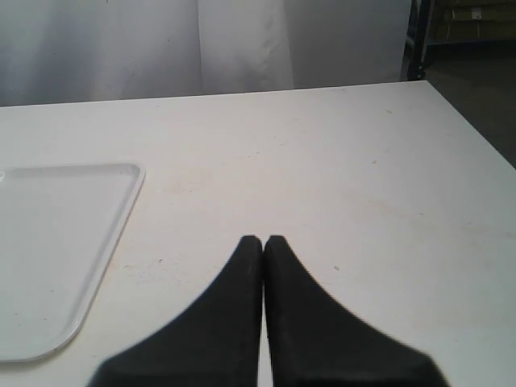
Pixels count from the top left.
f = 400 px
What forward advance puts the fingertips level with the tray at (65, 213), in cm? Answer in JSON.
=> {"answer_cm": 29}
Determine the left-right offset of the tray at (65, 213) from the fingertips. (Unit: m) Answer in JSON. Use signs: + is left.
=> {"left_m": 0.21}
